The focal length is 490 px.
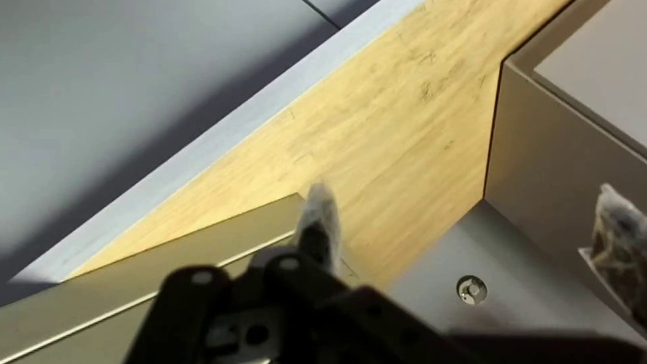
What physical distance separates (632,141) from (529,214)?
1.150 ft

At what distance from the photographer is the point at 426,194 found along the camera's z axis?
0.715m

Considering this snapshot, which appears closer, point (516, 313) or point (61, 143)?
point (61, 143)

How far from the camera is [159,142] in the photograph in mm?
422

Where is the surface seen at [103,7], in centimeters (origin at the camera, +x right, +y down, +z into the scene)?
(-20.5, -16.5, 47.9)

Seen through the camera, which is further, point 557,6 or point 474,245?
point 474,245

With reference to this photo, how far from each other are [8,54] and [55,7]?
0.061m

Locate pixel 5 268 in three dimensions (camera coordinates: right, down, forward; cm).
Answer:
(-24.2, 6.6, 39.8)

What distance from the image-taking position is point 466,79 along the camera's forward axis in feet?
1.738

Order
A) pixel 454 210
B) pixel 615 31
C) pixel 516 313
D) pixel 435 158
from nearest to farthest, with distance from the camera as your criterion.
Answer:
pixel 615 31, pixel 435 158, pixel 454 210, pixel 516 313

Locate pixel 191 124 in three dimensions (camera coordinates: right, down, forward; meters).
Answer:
(-0.111, -0.049, 0.424)

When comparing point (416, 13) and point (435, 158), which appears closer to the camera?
point (416, 13)

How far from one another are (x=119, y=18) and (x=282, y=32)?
0.515ft

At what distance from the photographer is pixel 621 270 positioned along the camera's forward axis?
0.138 m

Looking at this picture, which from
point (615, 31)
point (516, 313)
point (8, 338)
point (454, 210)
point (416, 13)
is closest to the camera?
point (8, 338)

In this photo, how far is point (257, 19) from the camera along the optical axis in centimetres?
44.9

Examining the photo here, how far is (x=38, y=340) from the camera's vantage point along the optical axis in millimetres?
327

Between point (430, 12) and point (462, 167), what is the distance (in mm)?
372

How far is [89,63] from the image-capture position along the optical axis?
1.501ft

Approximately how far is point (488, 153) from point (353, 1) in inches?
16.78

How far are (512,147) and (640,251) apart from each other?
0.594 meters

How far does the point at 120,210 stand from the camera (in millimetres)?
371

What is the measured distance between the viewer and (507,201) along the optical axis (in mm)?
852
